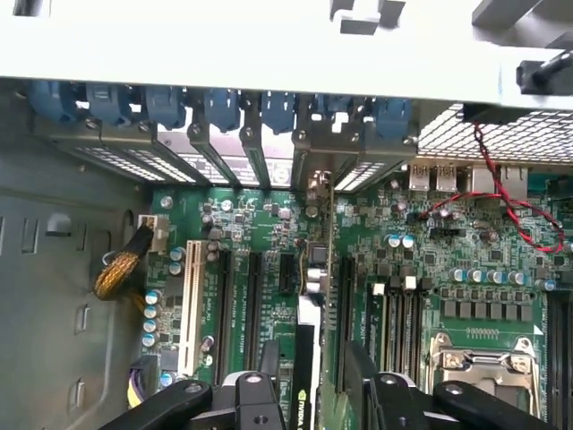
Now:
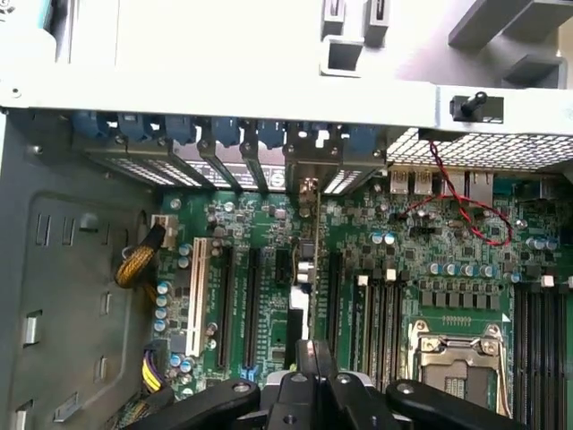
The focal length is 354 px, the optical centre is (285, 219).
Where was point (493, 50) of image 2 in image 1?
[522, 30]
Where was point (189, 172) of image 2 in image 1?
[180, 166]
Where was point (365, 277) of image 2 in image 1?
[382, 285]
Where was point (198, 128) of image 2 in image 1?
[188, 109]
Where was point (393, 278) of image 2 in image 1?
[413, 286]
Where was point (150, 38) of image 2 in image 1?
[139, 16]
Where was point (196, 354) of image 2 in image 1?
[190, 372]
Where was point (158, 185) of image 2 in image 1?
[146, 181]
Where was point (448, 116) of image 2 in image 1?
[515, 87]
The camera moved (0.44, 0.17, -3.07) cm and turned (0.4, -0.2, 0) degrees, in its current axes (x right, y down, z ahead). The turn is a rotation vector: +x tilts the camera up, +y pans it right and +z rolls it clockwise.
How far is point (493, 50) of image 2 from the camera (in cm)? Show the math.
Match in image 1: (522, 30)
Lens distortion: small
With the camera's turn undone = (522, 30) rotated by (-0.4, 0.2, 0) degrees = (523, 33)
Disparity in x = 523 - 493 = 30 px
Pixels from centre = 523 - 285 = 238 px
Depth = (focal length * move right - pixels from centre * move ahead) / disparity = (354 * 0.44 - 238 * (-3.07)) / 30 = (155.76 - (-730.66)) / 30 = 886.42 / 30 = 29.5 cm
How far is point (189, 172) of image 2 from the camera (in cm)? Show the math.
Match in image 1: (180, 166)
Lens distortion: small
With the camera's turn undone = (180, 166) rotated by (-0.4, 0.2, 0) degrees = (181, 169)
Disparity in x = 181 - 189 = -8 px, too small to triangulate
Estimated depth ≈ 21.4 cm
